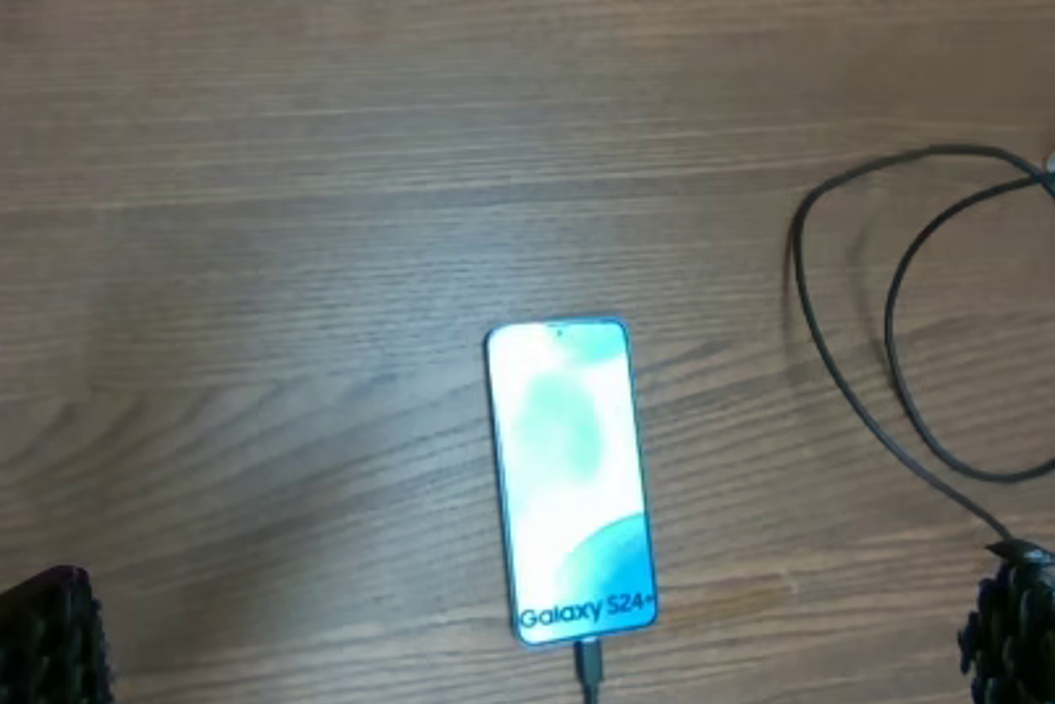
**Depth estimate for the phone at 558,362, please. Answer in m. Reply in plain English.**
From the viewpoint of this photo, the phone at 558,362 is 0.437 m away.

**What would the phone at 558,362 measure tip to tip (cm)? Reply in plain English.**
Judging from the image, the phone at 558,362 is about 15.7 cm long.

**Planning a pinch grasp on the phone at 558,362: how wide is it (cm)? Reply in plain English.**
The real width of the phone at 558,362 is roughly 7.4 cm.

